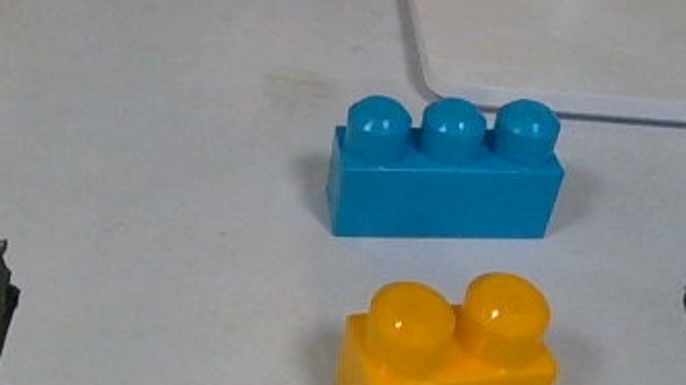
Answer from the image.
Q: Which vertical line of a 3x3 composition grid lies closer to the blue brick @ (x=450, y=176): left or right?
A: right
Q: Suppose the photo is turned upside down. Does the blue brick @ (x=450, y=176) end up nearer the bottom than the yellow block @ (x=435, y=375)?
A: yes
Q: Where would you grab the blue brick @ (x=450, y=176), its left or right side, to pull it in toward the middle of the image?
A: left
